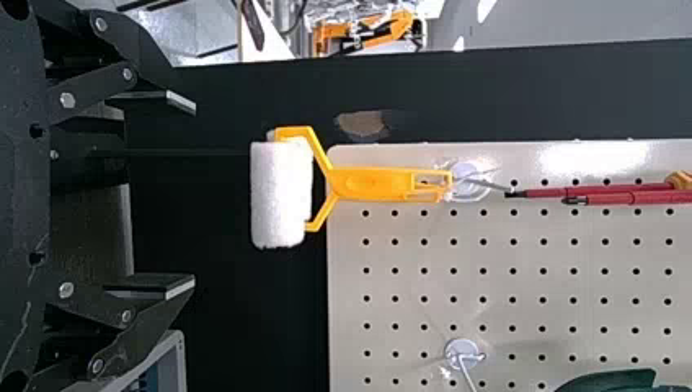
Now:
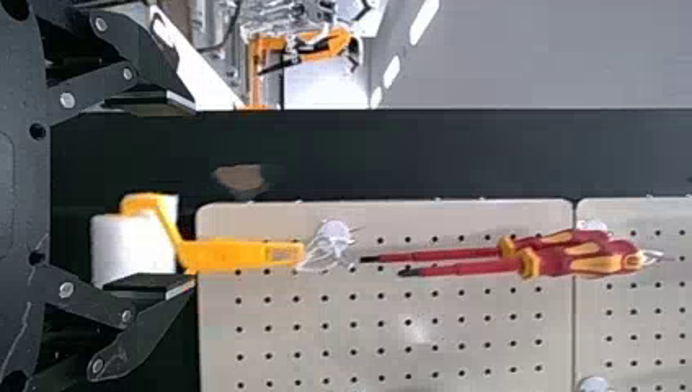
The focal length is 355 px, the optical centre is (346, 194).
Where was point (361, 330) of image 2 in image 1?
[492, 276]
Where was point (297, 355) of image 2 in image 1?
[424, 299]
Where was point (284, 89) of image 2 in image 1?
hidden
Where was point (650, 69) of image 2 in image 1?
out of view
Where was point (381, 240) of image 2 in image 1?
[514, 183]
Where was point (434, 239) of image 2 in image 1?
[575, 182]
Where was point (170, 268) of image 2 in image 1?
[310, 201]
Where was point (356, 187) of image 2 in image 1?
[481, 130]
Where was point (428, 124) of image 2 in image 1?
[562, 62]
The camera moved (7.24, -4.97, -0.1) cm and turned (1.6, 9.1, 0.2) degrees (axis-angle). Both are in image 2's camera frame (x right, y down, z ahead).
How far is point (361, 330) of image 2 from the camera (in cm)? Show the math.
Match in image 1: (492, 276)
Lens distortion: small
Without the rotation = (492, 276) rotated by (-1.6, -9.1, -0.2) degrees = (431, 282)
Parallax in x = 431 - 361 = 70 px
Pixels from centre = 431 - 346 = 85 px
Depth = (focal length * move right - pixels from centre * move ahead) / parallax = (355 * 7.24 - 85 * (-0.1)) / 70 = (2570.2 - (-8.5)) / 70 = 2578.7 / 70 = 36.8 cm
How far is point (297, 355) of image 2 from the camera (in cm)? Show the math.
Match in image 1: (424, 299)
Lens distortion: small
Without the rotation = (424, 299) rotated by (-1.6, -9.1, -0.2) degrees = (367, 307)
Parallax in x = 367 - 297 = 70 px
Pixels from centre = 367 - 346 = 21 px
Depth = (focal length * move right - pixels from centre * move ahead) / parallax = (355 * 7.24 - 21 * (-0.1)) / 70 = (2570.2 - (-2.1)) / 70 = 2572.3 / 70 = 36.7 cm
